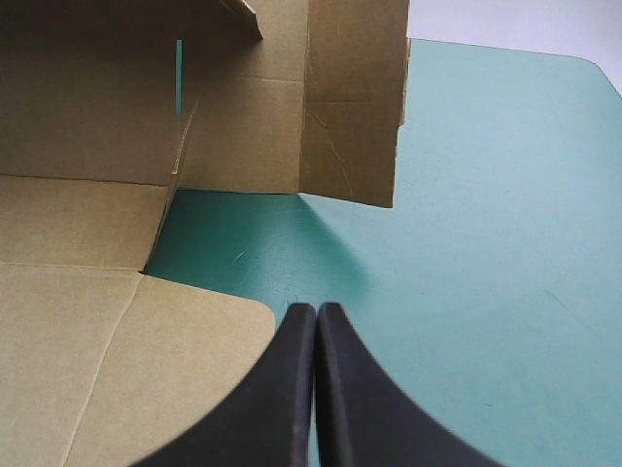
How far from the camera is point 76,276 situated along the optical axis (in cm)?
32.7

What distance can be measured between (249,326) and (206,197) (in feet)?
0.461

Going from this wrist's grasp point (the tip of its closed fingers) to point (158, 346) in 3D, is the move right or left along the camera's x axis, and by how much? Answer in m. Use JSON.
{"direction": "left", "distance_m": 0.092}

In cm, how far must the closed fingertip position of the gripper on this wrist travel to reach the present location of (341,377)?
3.8

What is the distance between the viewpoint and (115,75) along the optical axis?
38.1 cm

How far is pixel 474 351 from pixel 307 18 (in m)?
0.269

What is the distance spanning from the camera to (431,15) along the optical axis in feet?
2.604

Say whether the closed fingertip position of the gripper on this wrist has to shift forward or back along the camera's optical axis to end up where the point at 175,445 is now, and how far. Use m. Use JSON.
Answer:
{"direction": "back", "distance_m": 0.059}

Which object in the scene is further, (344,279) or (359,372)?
(344,279)

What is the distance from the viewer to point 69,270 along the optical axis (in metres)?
0.330

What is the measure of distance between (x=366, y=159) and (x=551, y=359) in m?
0.179

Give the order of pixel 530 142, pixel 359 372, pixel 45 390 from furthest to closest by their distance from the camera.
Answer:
pixel 530 142 → pixel 45 390 → pixel 359 372

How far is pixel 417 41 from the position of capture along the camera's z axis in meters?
0.688

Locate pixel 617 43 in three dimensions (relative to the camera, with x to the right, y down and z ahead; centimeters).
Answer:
(48.8, -26.5, 76.7)

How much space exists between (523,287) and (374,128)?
0.158m

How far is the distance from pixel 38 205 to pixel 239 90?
18.0 centimetres

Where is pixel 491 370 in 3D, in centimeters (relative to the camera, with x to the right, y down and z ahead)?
(11.2, 9.8, 29.8)

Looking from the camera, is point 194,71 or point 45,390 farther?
point 194,71

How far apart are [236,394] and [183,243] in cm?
29.6

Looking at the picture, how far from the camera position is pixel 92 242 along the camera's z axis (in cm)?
35.1

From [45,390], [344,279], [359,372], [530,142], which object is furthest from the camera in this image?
[530,142]

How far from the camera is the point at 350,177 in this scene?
368mm

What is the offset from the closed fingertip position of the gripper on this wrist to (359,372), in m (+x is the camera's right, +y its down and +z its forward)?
(0.007, -0.003, -0.037)

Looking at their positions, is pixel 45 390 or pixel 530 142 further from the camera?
pixel 530 142

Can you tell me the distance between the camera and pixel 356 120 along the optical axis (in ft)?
1.155

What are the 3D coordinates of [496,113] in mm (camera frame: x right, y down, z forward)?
(210, -110, 545)

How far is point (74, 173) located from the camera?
402mm
